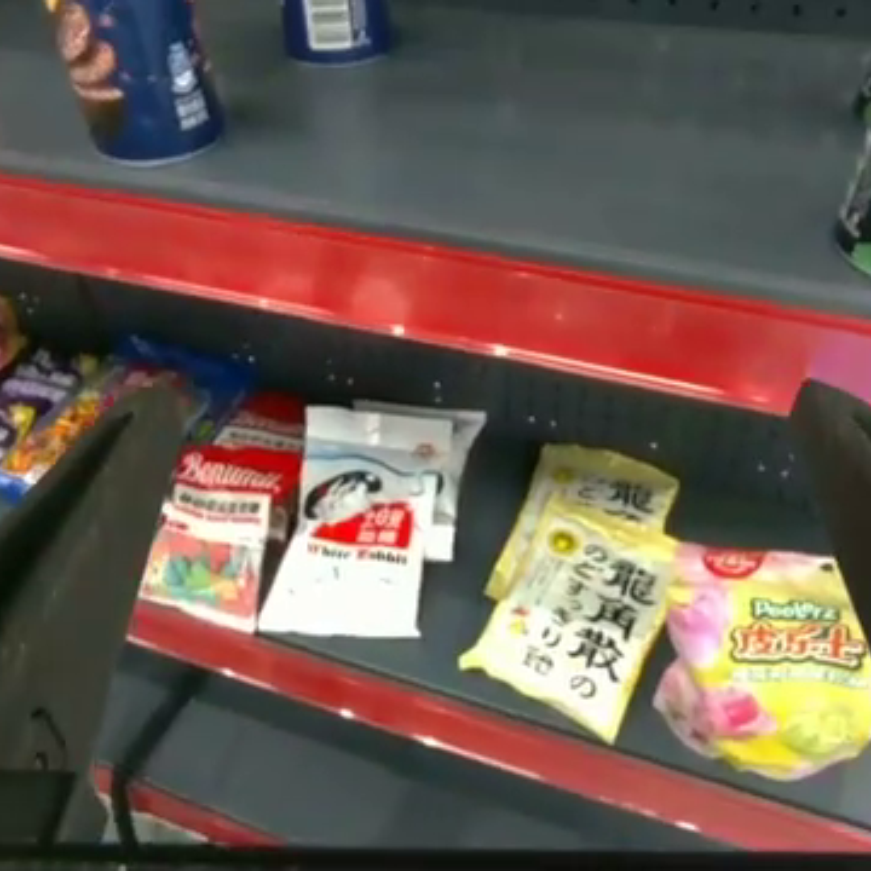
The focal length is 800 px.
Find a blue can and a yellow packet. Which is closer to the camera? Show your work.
Blue can: at (129, 49), depth ≈ 34.6 cm
Yellow packet: at (577, 620), depth ≈ 66.3 cm
Depths: 34.6 < 66.3
Answer: blue can
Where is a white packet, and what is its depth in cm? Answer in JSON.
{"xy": [352, 572], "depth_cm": 69.8}
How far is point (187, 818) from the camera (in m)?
1.010
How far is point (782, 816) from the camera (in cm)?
58.9
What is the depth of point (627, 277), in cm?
30.8
